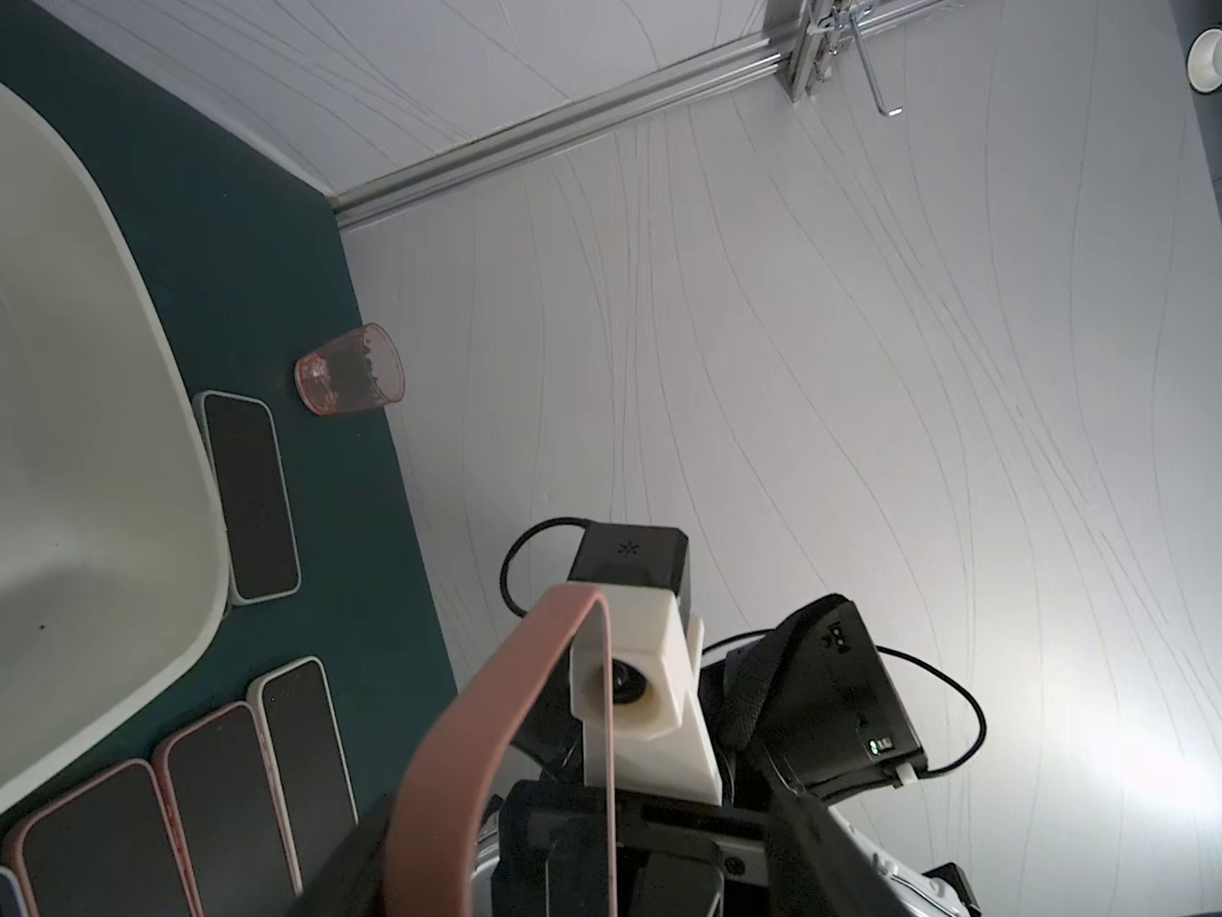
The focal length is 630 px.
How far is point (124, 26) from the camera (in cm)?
45.8
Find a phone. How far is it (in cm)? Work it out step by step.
Pixel: (231, 417)
Edges: (230, 394), (270, 599)
Size in pixels = √((270 − 230)² + (599 − 394)²) = 209 px
Real size ≈ 15.0 cm
Distance = focal length × real size / size in pixels = 630 × 15.0 / 209 = 45.2 cm
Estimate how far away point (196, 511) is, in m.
0.339
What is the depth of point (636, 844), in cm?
17.9
